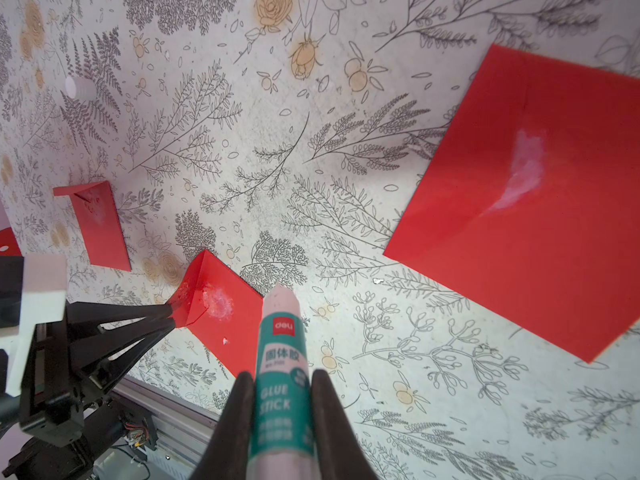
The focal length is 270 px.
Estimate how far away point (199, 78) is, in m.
0.218
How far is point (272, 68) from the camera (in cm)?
18.4
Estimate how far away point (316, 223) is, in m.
0.199
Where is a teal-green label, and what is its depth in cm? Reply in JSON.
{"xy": [283, 412], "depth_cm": 7.4}
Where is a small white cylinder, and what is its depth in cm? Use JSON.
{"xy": [81, 87], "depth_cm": 28.2}
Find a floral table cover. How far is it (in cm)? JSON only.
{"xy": [262, 125], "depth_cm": 20.0}
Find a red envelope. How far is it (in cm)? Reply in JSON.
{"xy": [534, 224], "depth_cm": 13.4}
